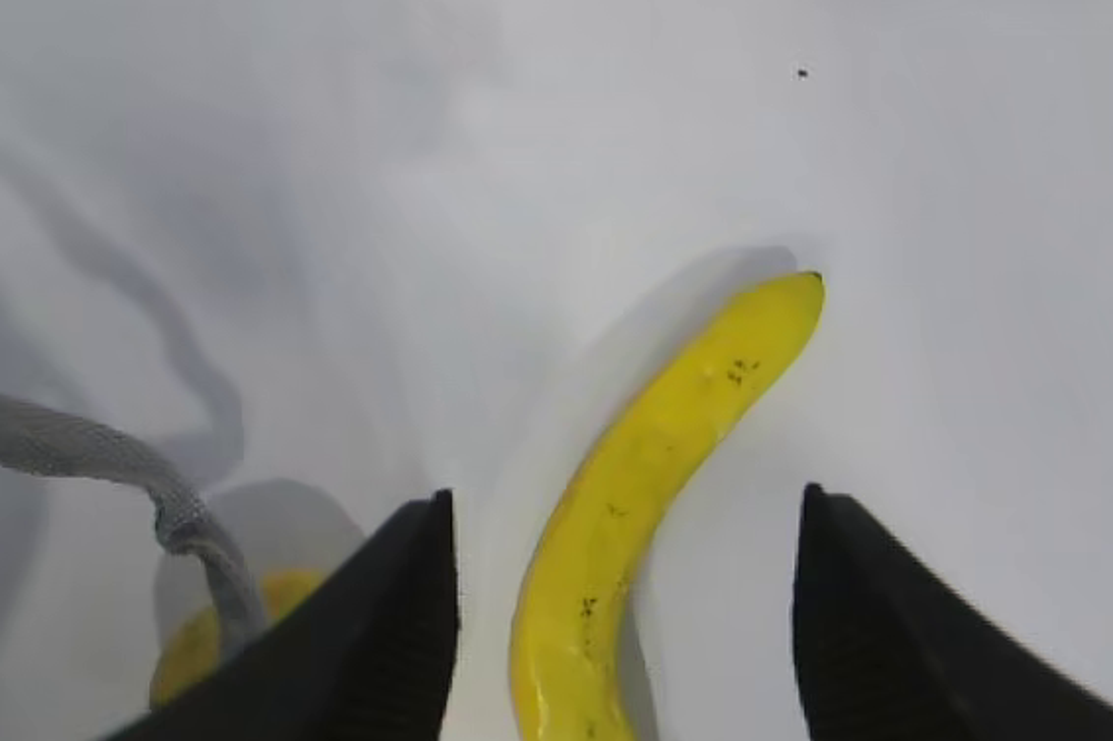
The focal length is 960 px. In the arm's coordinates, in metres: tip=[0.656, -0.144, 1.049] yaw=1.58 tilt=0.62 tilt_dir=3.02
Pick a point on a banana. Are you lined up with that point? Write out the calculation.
Banana: pixel (630, 574)
Where the gripper would land if lowered straight down: (555, 547)
Error right in the picture ≈ 0.025 m
Error up in the picture ≈ -0.009 m
Picture right, in the arm's axes = (cos(yaw), sin(yaw)) = (cos(1.58), sin(1.58)) = (-0.009, 1.000)
Picture up, in the arm's axes = (-sin(yaw), cos(yaw)) = (-1.000, -0.009)
Move = error right × picture right + error up × picture up = 0.025 × (-0.009, 1.000) + (-0.009) × (-1.000, -0.009) = (0.009, 0.025) m
Target = tip + move = (0.656, -0.144) + (0.009, 0.025) = (0.665, -0.119) m
Distance to move = √(0.009² + 0.025²) = 0.027 m
Lined up (within 0.02 m)? 0.027 ≥ 0.02, so no
